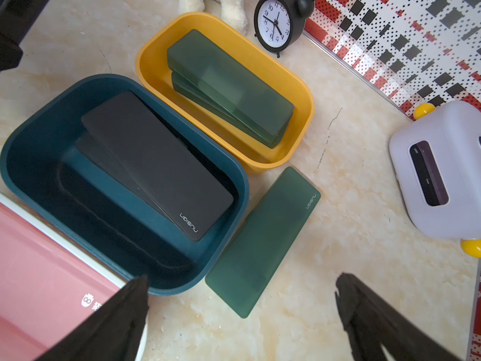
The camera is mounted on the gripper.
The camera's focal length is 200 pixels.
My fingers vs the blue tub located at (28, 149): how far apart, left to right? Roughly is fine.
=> Left 24 cm.
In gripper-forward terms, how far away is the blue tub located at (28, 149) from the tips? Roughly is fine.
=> 15 cm.
